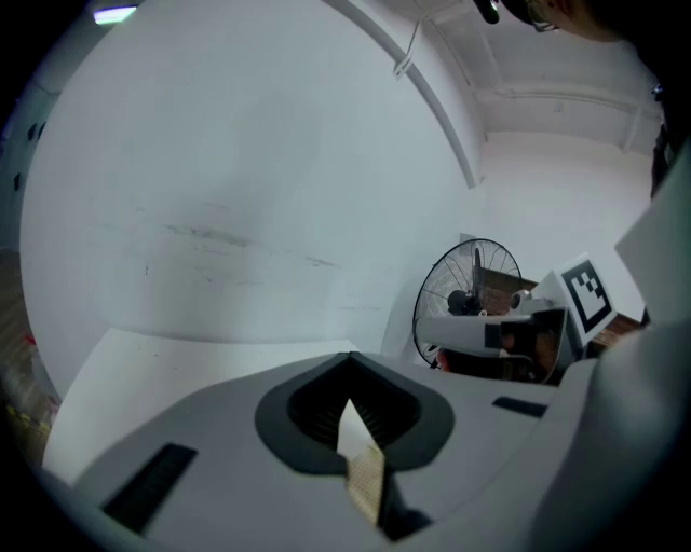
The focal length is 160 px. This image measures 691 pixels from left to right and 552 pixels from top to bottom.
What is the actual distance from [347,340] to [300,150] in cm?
70.4

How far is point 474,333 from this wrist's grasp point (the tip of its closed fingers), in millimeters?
101

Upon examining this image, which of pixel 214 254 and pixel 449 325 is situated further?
pixel 214 254

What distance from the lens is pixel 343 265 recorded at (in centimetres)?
58.0

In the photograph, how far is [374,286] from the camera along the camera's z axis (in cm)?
71.0

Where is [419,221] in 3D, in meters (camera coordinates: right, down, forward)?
(0.398, -0.291, 0.811)

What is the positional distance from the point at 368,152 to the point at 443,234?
832 millimetres

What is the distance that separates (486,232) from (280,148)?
5.669 ft

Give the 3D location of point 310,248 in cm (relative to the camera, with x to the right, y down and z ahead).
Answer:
(-10.8, -8.2, 48.5)

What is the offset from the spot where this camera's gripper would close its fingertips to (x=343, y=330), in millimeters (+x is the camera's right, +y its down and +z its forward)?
(-16, 180, 553)

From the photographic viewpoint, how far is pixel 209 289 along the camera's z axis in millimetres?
342

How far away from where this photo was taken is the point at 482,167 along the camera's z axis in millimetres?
1245

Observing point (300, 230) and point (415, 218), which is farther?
point (415, 218)

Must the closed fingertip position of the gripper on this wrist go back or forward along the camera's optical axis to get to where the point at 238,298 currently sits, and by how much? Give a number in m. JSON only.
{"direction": "forward", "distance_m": 0.281}

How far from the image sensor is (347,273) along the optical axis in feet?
1.96

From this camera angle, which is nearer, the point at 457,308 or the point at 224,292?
the point at 224,292

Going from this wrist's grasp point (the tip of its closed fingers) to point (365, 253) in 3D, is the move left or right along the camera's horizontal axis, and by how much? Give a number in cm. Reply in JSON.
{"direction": "right", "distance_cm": 6.9}

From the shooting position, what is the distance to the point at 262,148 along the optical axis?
1.053 ft

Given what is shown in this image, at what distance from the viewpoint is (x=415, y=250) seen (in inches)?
33.49

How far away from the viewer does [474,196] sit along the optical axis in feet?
4.13

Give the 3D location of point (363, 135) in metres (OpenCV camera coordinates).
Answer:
(0.062, -0.497, 0.469)

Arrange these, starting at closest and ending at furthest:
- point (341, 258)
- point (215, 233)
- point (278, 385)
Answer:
point (278, 385) → point (215, 233) → point (341, 258)

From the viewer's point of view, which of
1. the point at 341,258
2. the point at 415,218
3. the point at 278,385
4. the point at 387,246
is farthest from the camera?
the point at 415,218

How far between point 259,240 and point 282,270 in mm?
104

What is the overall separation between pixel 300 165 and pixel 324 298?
0.42 meters

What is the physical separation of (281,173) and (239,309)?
388mm

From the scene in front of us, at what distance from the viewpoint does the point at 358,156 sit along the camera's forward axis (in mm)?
487
